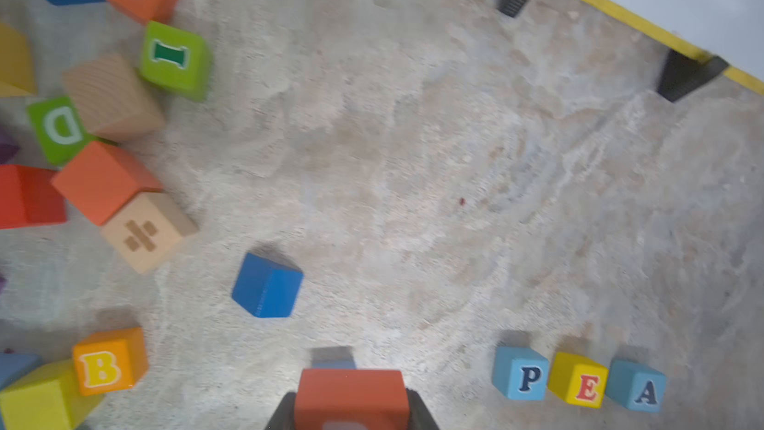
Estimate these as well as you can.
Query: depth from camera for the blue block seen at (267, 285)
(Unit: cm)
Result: 18.1 cm
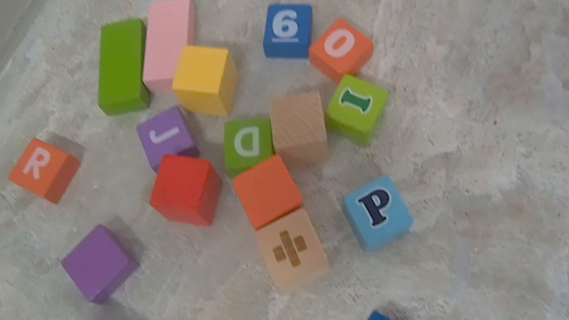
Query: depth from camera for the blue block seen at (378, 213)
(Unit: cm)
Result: 23.9 cm
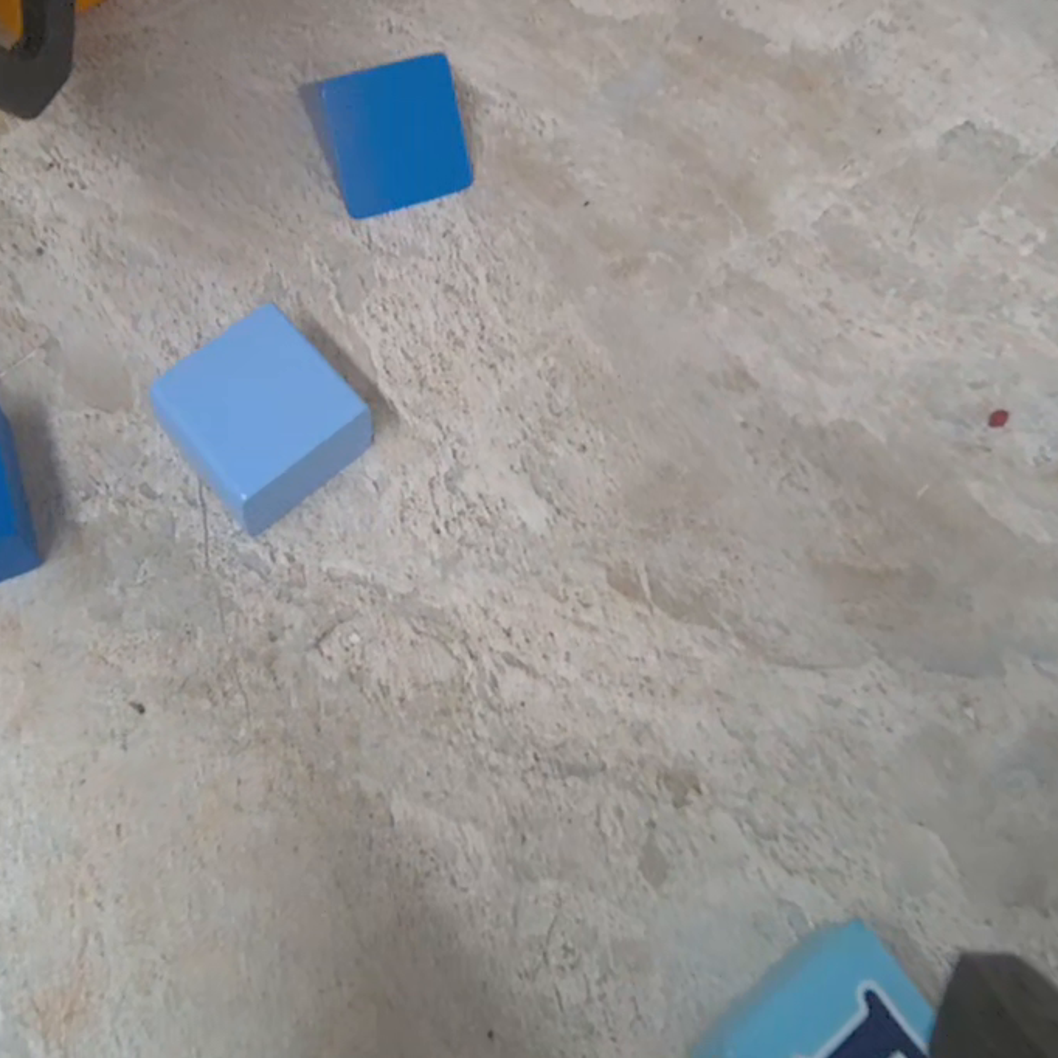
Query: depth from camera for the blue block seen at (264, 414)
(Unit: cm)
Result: 19.7 cm
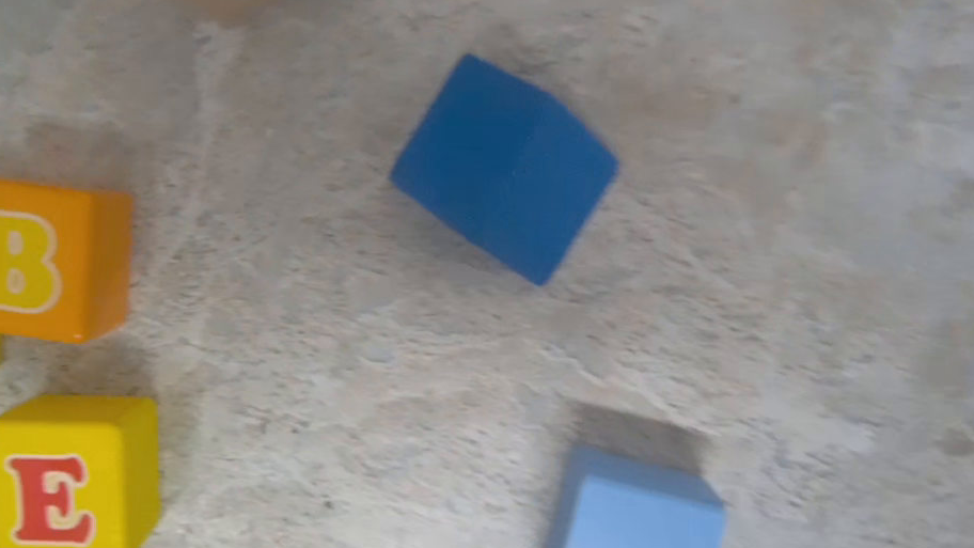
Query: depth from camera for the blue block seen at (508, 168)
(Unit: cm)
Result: 13.0 cm
